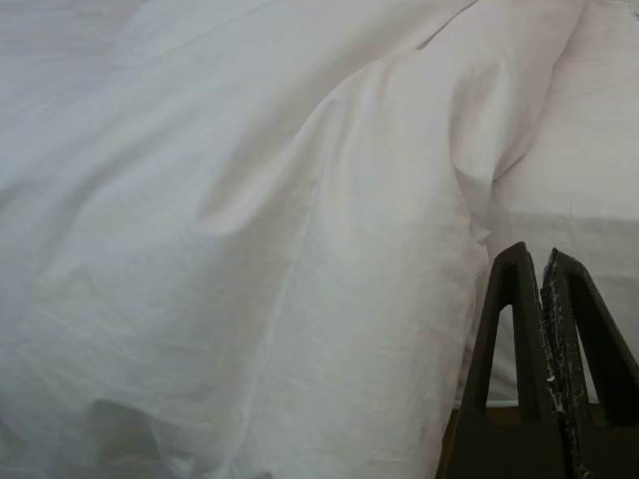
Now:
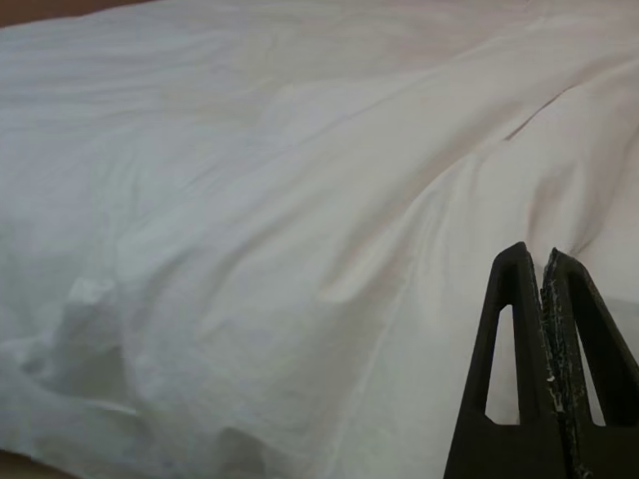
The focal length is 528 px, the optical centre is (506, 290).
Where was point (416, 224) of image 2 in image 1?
[316, 140]
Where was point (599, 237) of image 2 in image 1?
[532, 150]
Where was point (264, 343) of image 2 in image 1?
[134, 292]
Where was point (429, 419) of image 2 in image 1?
[350, 362]
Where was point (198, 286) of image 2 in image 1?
[38, 228]
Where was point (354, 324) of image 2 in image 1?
[248, 260]
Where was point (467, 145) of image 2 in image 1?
[372, 53]
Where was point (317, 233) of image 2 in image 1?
[191, 155]
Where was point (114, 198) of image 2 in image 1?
out of view
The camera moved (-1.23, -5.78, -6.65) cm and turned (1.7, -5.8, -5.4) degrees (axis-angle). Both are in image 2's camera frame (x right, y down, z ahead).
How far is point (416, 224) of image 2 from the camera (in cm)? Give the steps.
In image 1: (316, 140)
Lens distortion: small
With the camera's turn undone = (316, 140) rotated by (-1.7, 5.8, 5.4) degrees = (389, 147)
Parallax in y = 147 − 224 = -77 px
Pixels from centre = 147 − 290 = -143 px
Depth = (focal length × move down − pixels from centre × move ahead) ÷ parallax = (528 × (-5.78) − (-143) × (-6.65)) ÷ (-77) = (-3051.84 − 950.95) ÷ (-77) = -4002.79 ÷ (-77) = 52.0 cm
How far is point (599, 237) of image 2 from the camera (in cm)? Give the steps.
In image 1: (532, 150)
Lens distortion: small
With the camera's turn undone = (532, 150) rotated by (-1.7, 5.8, 5.4) degrees = (598, 171)
Parallax in y = 171 − 237 = -66 px
Pixels from centre = 171 − 290 = -119 px
Depth = (focal length × move down − pixels from centre × move ahead) ÷ parallax = (528 × (-5.78) − (-119) × (-6.65)) ÷ (-66) = (-3051.84 − 791.35) ÷ (-66) = -3843.19 ÷ (-66) = 58.2 cm
